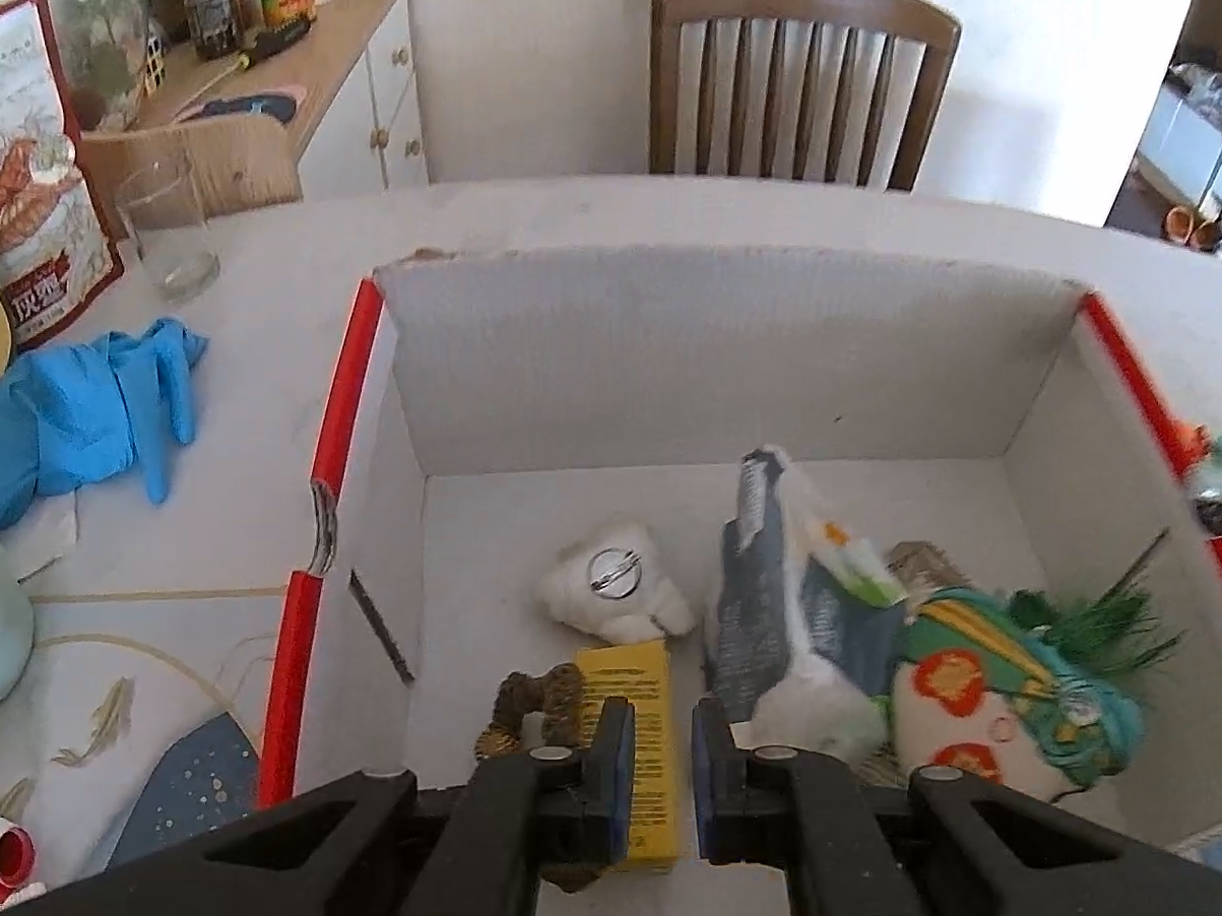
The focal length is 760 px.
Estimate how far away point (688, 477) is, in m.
0.331
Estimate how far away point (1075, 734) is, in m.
0.183
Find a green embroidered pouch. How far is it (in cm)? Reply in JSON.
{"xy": [1007, 702], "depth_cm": 19.3}
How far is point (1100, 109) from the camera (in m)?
1.069
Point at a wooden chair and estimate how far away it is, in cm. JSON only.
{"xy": [804, 82], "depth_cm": 97.2}
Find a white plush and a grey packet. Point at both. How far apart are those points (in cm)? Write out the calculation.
White plush: pixel (616, 580), depth ~ 26.8 cm
Grey packet: pixel (793, 610), depth ~ 21.0 cm
Offset in the image plane ~ 5.3 cm
Depth offset = 26.8 - 21.0 = 5.8 cm
Total distance = sqrt(offset in the image plane**2 + depth offset**2) = sqrt(5.3**2 + 5.8**2) = 7.9 cm
